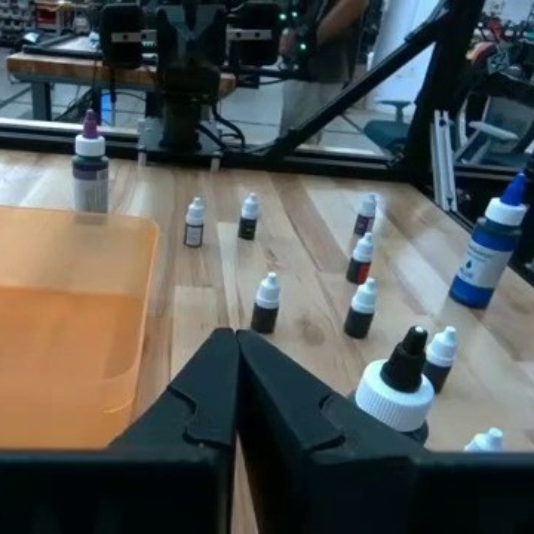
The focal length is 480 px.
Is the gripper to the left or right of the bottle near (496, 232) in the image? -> left
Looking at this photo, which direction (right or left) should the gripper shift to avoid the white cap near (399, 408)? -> left
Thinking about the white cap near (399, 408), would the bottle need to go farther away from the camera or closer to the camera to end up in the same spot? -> closer
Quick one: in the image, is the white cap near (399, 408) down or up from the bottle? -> down
